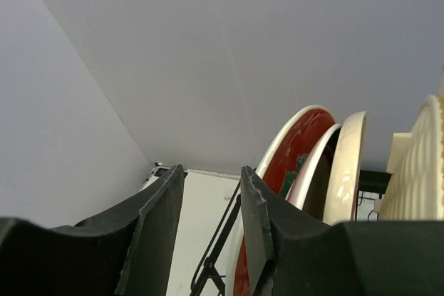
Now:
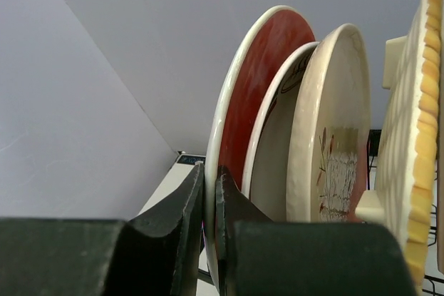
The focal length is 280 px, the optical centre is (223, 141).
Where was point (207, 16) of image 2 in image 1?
[201, 43]
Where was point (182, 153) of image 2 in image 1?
[159, 165]
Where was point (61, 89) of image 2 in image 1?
[38, 99]
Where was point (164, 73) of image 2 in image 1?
[150, 89]
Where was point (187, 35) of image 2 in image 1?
[178, 57]
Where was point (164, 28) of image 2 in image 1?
[155, 47]
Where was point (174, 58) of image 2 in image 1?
[162, 76]
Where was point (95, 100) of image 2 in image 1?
[74, 110]
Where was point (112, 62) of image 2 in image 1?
[93, 71]
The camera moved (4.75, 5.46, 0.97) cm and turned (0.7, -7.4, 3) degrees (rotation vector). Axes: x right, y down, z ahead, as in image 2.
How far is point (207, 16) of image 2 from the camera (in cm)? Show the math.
Match in image 1: (201, 43)
Lens distortion: small
With the camera's turn undone = (201, 43) rotated by (-0.7, 7.4, -3) degrees = (232, 47)
Shift in y = 47 − 16 = 31 px
Pixels from centre = 47 − 141 = -94 px
Depth = (focal length × move down − pixels from centre × move ahead) ÷ shift = (280 × 5.46 − (-94) × 0.97) ÷ 31 = (1528.8 − (-91.18)) ÷ 31 = 1619.98 ÷ 31 = 52.3 cm
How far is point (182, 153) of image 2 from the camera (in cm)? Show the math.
Match in image 1: (159, 165)
Lens distortion: small
With the camera's turn undone = (159, 165) rotated by (-0.7, 7.4, -3) degrees = (197, 170)
Shift in y = 170 − 153 = 17 px
Pixels from centre = 170 − 141 = 29 px
Depth = (focal length × move down − pixels from centre × move ahead) ÷ shift = (280 × 5.46 − 29 × 0.97) ÷ 17 = (1528.8 − 28.13) ÷ 17 = 1500.67 ÷ 17 = 88.3 cm
